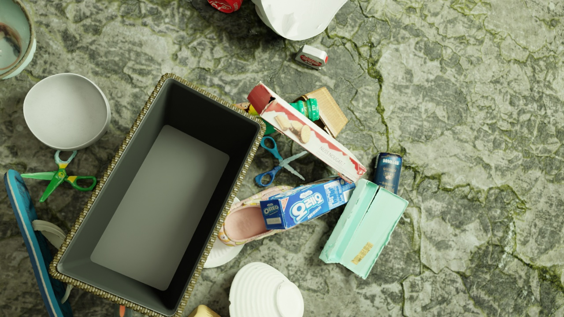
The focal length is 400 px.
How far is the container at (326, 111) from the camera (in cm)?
84.5
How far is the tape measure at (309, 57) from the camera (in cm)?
84.4
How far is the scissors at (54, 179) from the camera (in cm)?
70.2
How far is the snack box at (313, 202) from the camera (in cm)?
77.9
